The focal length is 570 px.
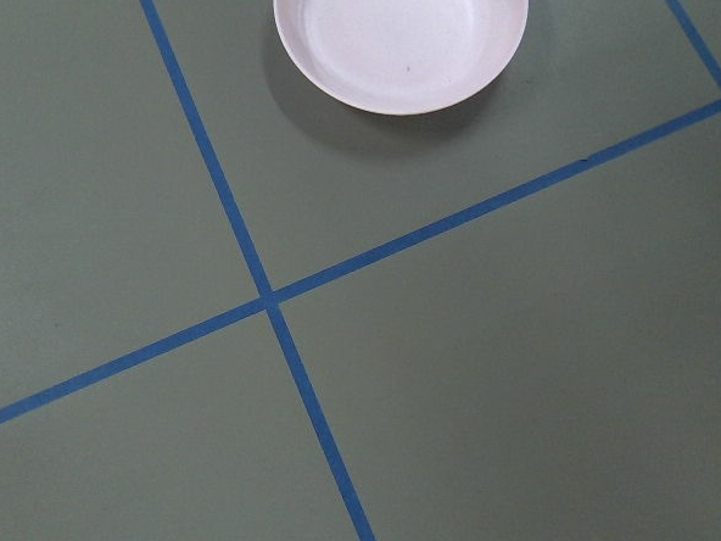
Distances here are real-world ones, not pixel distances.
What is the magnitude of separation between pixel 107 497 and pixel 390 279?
0.837 ft

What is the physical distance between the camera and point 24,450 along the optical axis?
402 mm

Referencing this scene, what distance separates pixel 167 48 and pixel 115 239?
0.17m

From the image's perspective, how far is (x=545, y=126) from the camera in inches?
17.83

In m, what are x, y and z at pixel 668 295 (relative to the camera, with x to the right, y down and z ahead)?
(0.230, 0.019, 0.425)

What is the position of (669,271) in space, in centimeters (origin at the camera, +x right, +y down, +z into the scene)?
(23.3, 0.0, 42.9)

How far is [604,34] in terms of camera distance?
469 millimetres

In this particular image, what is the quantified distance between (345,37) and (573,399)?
1.094ft

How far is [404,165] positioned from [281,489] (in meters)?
0.26

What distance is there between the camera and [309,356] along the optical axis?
0.42 m

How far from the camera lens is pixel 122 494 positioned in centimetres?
39.7

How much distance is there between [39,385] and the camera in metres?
0.41

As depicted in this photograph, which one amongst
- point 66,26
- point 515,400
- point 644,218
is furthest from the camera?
point 66,26

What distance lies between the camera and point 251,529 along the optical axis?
39.2 cm

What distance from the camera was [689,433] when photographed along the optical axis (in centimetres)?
40.5

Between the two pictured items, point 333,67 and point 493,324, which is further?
point 333,67

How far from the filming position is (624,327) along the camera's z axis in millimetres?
421

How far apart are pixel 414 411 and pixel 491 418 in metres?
0.06

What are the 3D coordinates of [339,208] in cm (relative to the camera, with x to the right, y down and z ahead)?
(-1.7, -4.8, 43.9)

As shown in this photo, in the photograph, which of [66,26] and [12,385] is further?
[66,26]

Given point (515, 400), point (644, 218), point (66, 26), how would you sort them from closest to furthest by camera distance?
point (515, 400), point (644, 218), point (66, 26)

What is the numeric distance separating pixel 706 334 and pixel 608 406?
0.305 ft
